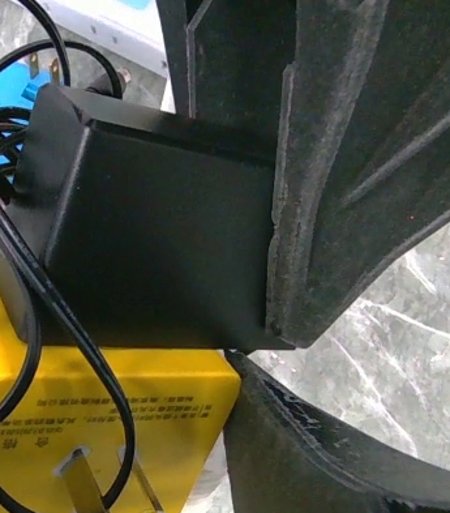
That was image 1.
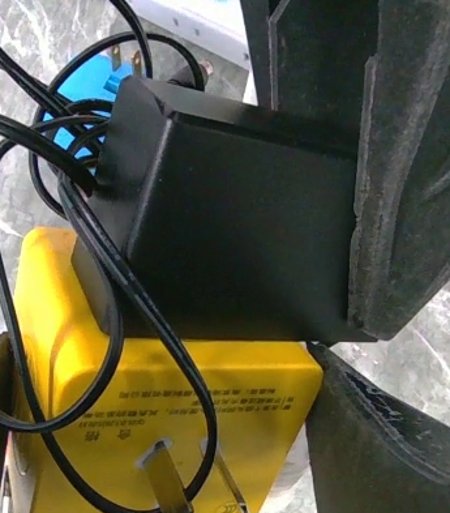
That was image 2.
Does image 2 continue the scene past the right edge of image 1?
No.
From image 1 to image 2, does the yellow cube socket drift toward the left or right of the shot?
Right.
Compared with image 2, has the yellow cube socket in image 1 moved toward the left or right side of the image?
Left.
